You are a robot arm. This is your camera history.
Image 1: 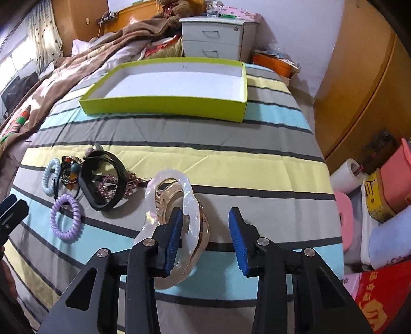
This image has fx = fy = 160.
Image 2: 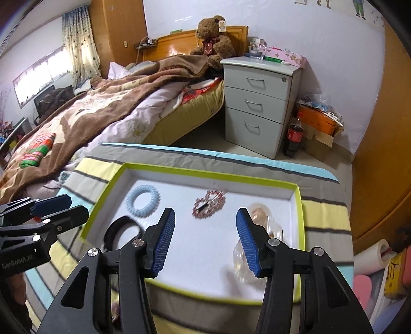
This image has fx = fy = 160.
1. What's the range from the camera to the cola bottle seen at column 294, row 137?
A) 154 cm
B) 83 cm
B) 83 cm
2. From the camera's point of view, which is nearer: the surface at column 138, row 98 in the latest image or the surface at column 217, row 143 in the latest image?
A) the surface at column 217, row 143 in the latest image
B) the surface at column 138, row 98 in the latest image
B) the surface at column 138, row 98 in the latest image
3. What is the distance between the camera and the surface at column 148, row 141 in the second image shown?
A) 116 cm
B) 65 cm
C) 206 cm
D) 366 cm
B) 65 cm
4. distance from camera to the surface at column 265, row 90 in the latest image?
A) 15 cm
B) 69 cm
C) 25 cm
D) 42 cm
B) 69 cm
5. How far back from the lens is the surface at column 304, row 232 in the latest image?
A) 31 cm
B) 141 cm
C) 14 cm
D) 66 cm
C) 14 cm
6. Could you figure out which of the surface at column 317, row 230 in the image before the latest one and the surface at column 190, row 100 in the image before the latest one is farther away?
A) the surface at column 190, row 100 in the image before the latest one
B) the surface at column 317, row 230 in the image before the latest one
A) the surface at column 190, row 100 in the image before the latest one
